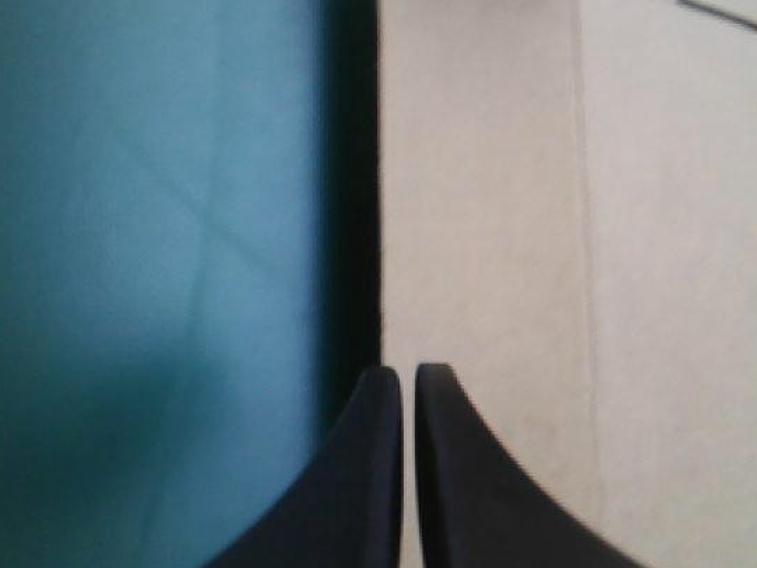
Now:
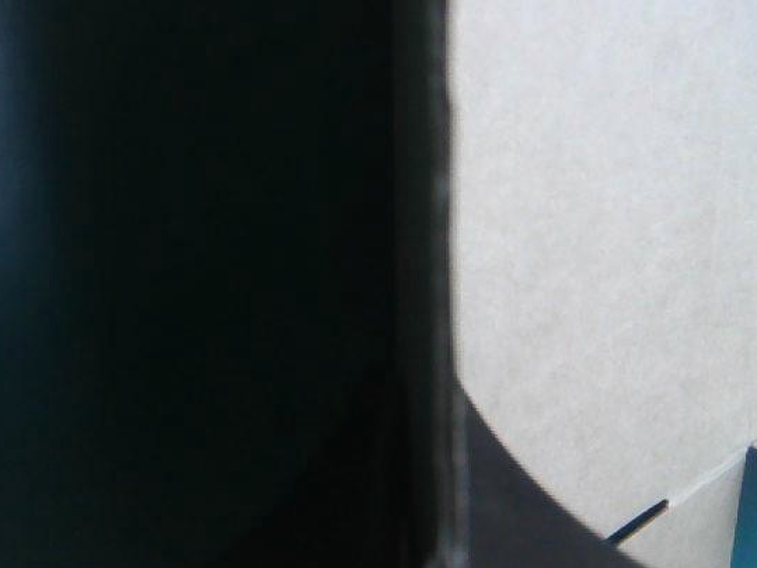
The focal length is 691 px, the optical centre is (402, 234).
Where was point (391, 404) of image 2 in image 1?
on the gripper
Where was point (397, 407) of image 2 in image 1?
on the gripper
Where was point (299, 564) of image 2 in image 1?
on the gripper
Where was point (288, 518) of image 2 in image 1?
on the gripper
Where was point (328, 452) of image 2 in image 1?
on the gripper
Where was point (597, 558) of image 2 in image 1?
on the gripper
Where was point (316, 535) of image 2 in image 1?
on the gripper
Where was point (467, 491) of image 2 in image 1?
on the gripper
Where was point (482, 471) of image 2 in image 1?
on the gripper
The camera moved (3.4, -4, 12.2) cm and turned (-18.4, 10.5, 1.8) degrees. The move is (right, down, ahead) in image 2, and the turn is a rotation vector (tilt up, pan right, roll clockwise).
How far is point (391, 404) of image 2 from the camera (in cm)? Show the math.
Match in image 1: it moves with the camera, so can't triangulate
Estimated depth ≈ 10.0 cm
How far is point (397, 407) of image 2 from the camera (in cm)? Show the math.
Match in image 1: it moves with the camera, so can't triangulate
Estimated depth ≈ 10.2 cm
